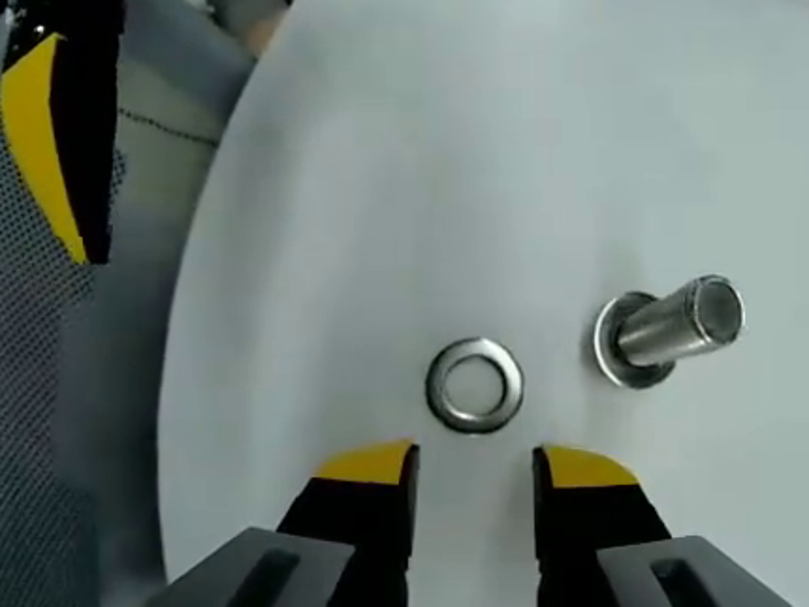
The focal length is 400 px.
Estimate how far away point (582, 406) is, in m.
0.139
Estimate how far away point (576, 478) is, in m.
0.083
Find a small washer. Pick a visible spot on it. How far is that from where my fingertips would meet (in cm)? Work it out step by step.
Where the fingertips would meet: at (471, 457), depth: about 12.5 cm
Small washer: at (488, 350), depth: about 14.5 cm
Forward = object depth - fingertip depth = 14.5 - 12.5 = 2.0 cm
Right of the fingertips: about 0.7 cm
Down from the fingertips: about -3.4 cm
Distance = sqrt(forward^2 + right^2 + down^2) = sqrt(2.0^2 + 0.7^2 + (-3.4)^2) = 4.0 cm
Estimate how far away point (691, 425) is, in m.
0.134
